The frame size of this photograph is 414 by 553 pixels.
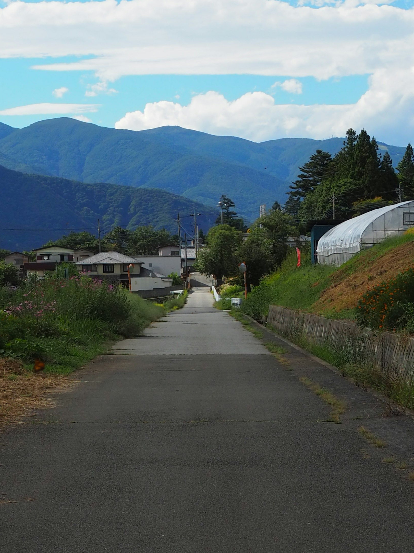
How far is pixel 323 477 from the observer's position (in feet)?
30.4

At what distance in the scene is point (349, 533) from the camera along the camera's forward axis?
7.20m

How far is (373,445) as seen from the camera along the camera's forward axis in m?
11.0

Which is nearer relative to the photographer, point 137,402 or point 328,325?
point 137,402

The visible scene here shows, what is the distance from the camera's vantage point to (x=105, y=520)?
7711mm

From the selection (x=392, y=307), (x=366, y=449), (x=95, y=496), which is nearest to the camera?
(x=95, y=496)

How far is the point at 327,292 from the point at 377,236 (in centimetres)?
1623

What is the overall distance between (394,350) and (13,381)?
649 centimetres

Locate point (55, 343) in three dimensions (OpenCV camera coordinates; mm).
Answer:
(-3600, 1562, 24997)

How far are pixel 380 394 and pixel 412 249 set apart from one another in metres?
13.5

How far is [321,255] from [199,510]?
5144 centimetres

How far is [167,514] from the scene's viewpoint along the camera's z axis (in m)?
7.87

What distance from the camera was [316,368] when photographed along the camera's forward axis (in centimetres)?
2205

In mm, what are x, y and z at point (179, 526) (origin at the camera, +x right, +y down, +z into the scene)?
(-193, 1719, 7504)

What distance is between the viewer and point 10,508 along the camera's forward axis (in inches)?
323

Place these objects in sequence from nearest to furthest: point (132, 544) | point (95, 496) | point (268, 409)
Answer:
point (132, 544), point (95, 496), point (268, 409)

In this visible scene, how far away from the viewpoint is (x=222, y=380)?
19.3 m

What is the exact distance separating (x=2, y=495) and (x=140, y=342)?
79.5 ft

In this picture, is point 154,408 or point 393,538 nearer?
point 393,538

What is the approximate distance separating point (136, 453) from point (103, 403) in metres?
4.94

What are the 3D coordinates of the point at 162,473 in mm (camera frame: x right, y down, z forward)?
(-397, 1744, 9581)

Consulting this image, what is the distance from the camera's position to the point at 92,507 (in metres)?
8.17

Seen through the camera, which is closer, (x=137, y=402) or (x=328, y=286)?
(x=137, y=402)
